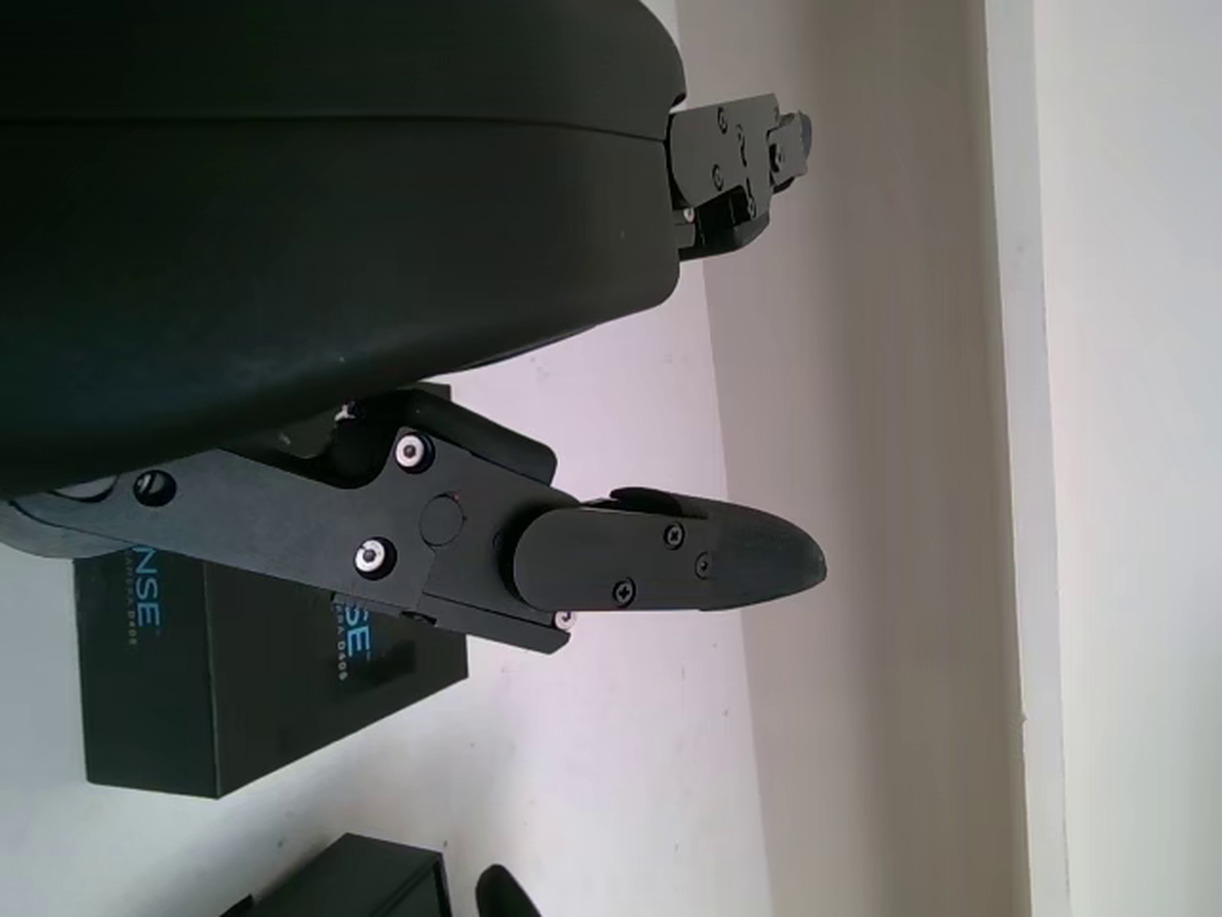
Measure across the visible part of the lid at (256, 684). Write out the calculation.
Real span ≈ 6.8 cm
Endpoints: (79, 662), (412, 704)
Span in the image = √((412 - 79)² + (704 - 662)²) = 336 px
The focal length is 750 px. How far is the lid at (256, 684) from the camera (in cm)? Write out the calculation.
Depth = focal length × real span / span in the image = 750 × 6.8 / 336 = 15.2 cm
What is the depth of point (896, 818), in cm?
49.7
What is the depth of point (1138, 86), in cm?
37.2
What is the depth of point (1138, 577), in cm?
41.6
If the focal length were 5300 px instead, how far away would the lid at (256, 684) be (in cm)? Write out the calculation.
Depth = focal length × real span / span in the image = 5300 × 6.8 / 336 = 107.3 cm
